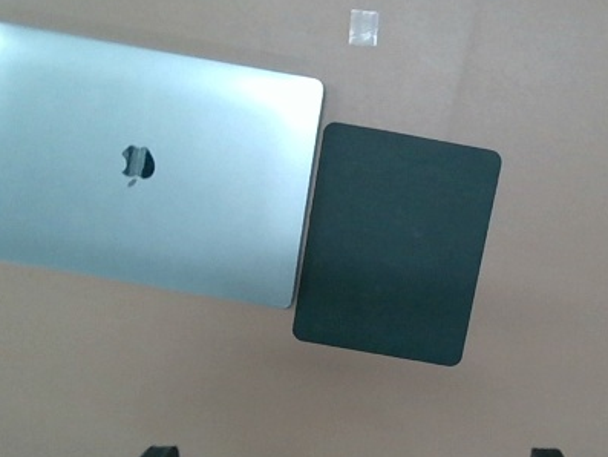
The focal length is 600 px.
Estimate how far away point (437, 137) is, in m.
0.533
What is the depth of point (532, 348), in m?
0.565
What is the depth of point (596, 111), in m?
0.528
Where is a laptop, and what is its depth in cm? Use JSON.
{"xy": [129, 163], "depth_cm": 52.6}
